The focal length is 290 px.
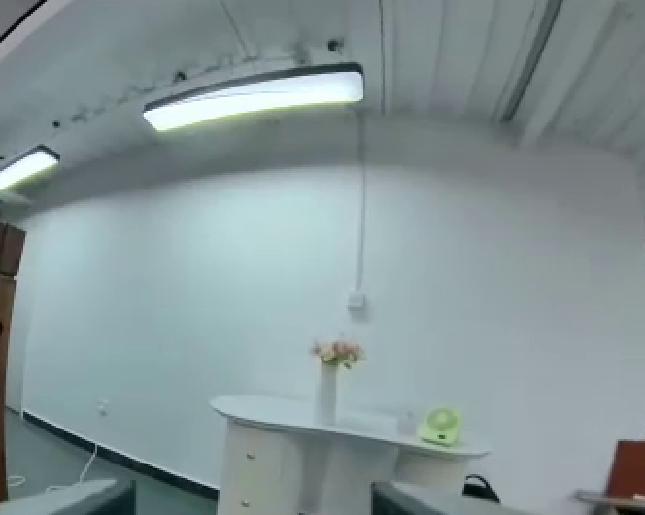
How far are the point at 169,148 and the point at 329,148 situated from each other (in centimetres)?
128.1

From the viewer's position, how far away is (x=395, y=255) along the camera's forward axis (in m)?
1.703

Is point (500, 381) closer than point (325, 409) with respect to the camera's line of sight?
No

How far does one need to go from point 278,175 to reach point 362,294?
37.28 inches

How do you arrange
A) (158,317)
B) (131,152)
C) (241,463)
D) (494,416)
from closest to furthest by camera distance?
(241,463) < (494,416) < (158,317) < (131,152)

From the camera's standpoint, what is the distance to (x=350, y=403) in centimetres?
146.0

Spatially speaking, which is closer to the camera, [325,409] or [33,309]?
[325,409]

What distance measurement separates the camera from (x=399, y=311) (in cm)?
160.0

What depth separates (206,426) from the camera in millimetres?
1472

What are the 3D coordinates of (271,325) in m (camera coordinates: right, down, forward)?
(-0.290, 0.386, 1.642)

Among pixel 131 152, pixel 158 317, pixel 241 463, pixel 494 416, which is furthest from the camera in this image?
pixel 131 152

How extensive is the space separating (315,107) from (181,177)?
3.540 ft

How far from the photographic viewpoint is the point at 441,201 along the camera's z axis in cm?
178.4

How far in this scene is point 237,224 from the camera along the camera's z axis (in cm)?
188.3

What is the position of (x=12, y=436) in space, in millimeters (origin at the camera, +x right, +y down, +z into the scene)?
(-2432, 1292, 1213)

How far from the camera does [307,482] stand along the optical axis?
4.287 ft

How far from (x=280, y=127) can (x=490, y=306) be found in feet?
5.737

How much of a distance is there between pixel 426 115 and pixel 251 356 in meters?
1.923

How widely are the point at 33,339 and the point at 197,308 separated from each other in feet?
6.228

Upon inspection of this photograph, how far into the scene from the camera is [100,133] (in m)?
1.991

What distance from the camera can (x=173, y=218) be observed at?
6.469 feet

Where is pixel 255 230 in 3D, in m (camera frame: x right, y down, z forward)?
(-0.414, -0.180, 1.852)
